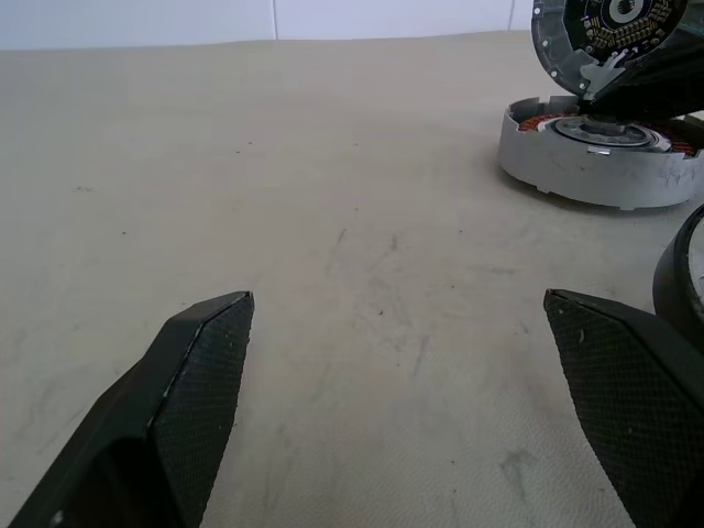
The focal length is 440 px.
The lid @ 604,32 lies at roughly 9 in from the camera.
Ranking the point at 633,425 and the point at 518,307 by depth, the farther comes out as the point at 518,307.
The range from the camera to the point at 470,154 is 10 in.
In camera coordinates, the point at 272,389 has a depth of 5 in.
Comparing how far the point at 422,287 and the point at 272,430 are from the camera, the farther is the point at 422,287.
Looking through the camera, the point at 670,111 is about 8 in away.
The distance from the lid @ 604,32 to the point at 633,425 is 9 in.
